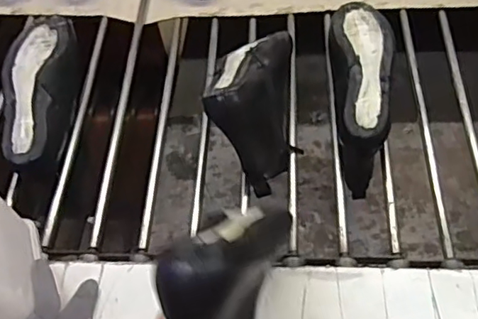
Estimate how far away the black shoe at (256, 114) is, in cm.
68.1
